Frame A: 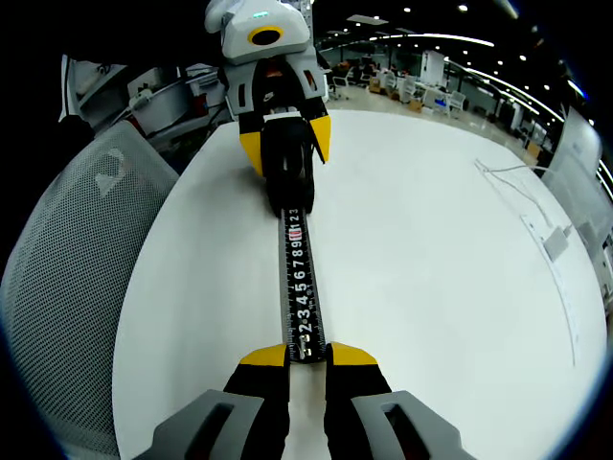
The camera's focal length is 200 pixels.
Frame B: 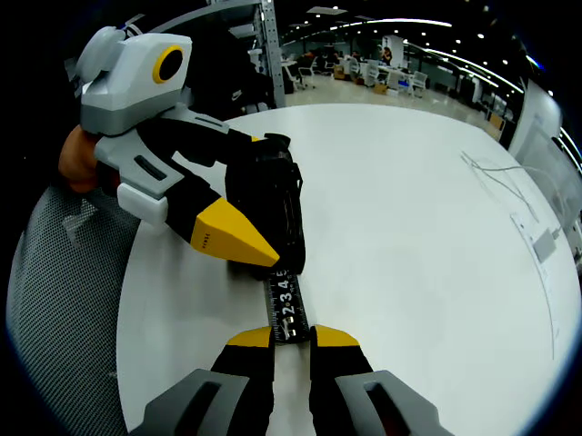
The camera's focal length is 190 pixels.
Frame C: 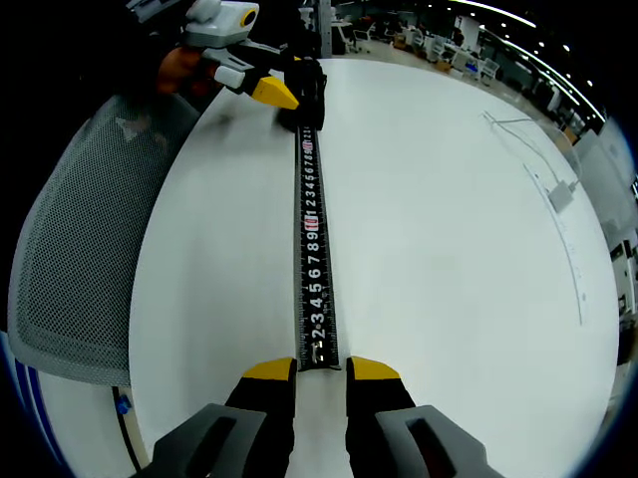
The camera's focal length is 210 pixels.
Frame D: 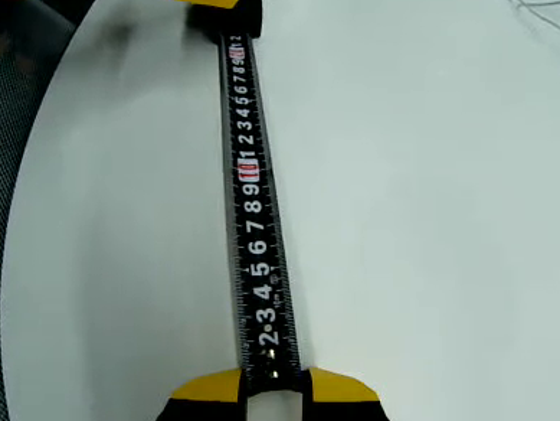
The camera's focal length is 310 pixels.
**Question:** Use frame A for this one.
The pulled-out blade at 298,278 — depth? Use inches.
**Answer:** 5.7

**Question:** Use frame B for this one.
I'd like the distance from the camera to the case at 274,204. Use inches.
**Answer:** 4.5

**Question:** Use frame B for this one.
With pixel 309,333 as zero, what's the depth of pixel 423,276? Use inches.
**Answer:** 0.9

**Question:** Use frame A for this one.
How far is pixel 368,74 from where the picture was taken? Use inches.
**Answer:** 130.7

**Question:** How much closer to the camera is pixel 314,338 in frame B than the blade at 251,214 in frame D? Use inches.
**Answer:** 1.6

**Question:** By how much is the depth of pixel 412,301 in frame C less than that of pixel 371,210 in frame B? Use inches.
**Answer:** 1.3

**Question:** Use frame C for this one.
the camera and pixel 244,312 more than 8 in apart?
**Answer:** no

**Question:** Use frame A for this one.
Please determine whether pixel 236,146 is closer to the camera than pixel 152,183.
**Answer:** no

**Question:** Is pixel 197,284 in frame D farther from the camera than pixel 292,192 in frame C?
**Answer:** no

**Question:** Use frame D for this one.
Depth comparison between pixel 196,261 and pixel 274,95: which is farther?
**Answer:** pixel 274,95

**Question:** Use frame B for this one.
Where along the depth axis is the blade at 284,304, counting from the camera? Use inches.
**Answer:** 4.5

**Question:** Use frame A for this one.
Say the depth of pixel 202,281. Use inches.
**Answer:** 6.1

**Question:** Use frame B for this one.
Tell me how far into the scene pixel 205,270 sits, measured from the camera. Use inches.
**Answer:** 6.3

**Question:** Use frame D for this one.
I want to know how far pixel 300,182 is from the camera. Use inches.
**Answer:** 6.1

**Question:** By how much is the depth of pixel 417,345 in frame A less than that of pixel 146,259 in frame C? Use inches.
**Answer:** 1.9

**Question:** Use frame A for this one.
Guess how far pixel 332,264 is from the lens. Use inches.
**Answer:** 6.3

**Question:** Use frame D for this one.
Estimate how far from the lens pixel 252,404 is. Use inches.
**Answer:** 4.6

